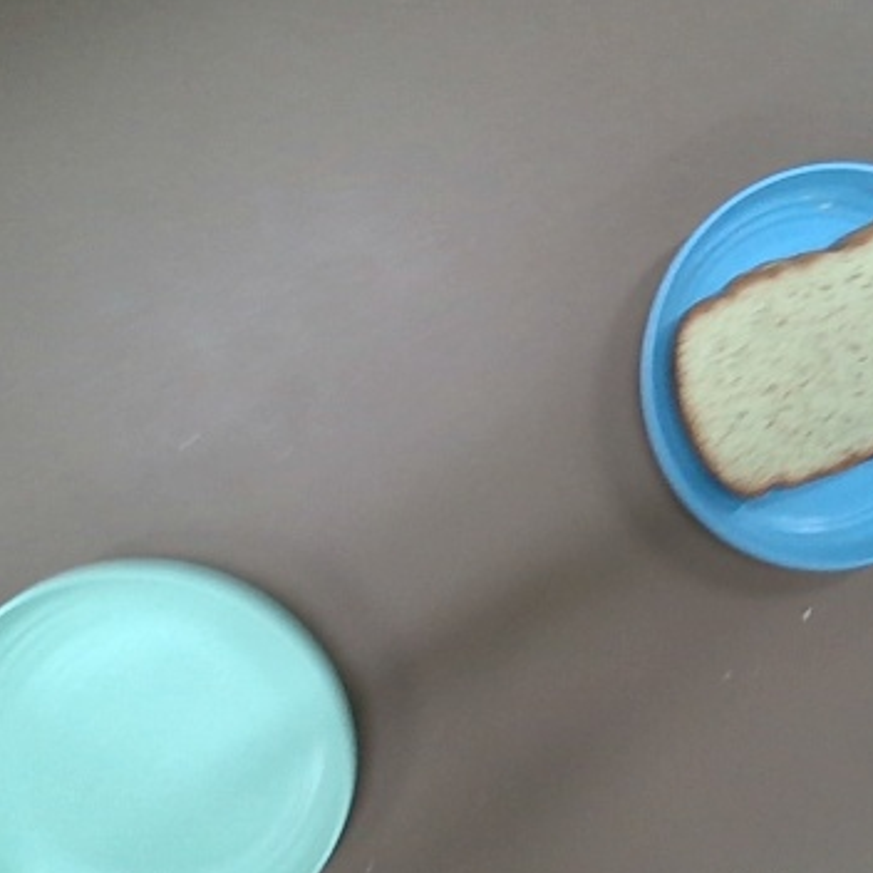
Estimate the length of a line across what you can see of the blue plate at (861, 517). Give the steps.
Physical size ≈ 19.7 cm
Opposite edges: (830, 164), (830, 569)
Size in pixels = 569 − 164 = 405 px
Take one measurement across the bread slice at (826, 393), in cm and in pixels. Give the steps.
Physical size ≈ 10.5 cm
Opposite edges: (779, 265), (853, 465)
Size in pixels = √((853 − 779)² + (465 − 265)²) = 213 px
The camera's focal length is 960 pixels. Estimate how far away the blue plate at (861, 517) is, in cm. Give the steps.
Depth = focal length × physical size ÷ size in pixels = 960 × 19.7 ÷ 405 = 46.7 cm
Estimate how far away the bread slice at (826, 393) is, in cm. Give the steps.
Depth = focal length × physical size ÷ size in pixels = 960 × 10.5 ÷ 213 = 47.3 cm
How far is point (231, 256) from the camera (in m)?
0.445
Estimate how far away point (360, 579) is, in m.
0.477
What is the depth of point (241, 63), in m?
0.433
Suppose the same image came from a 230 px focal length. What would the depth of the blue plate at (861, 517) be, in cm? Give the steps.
Depth = focal length × physical size ÷ size in pixels = 230 × 19.7 ÷ 405 = 11.2 cm
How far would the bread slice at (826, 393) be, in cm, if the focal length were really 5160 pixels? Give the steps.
Depth = focal length × physical size ÷ size in pixels = 5160 × 10.5 ÷ 213 = 254.4 cm
